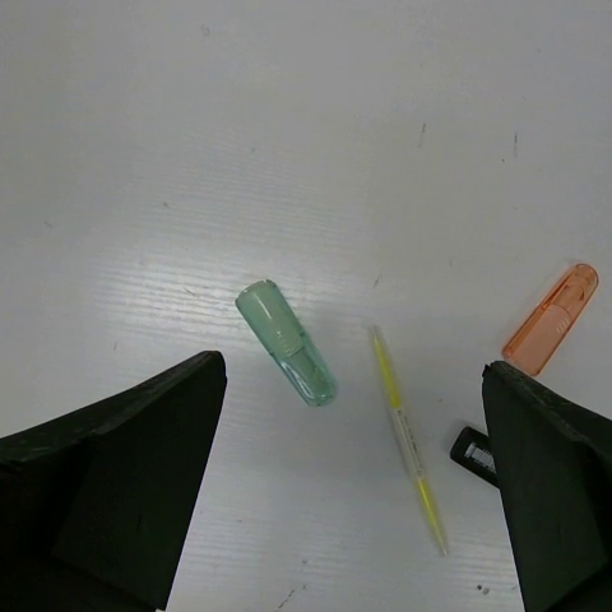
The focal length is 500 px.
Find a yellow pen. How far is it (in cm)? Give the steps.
Location: (406, 437)
Opposite edges: (371, 326), (442, 554)
Size in pixels = √((442 − 371)² + (554 − 326)²) = 239 px
True size ≈ 15.4 cm
Depth = focal length × true size ÷ size in pixels = 500 × 15.4 ÷ 239 = 32.2 cm
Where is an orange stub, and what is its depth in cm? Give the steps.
Location: (551, 319)
Opposite edges: (538, 306), (569, 328)
Size in pixels = √((569 − 538)² + (328 − 306)²) = 38 px
True size ≈ 2.5 cm
Depth = focal length × true size ÷ size in pixels = 500 × 2.5 ÷ 38 = 32.9 cm
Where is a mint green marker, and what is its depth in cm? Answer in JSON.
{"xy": [286, 343], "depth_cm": 30.4}
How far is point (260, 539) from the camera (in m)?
0.310
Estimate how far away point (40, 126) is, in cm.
30.5
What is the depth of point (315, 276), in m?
0.320
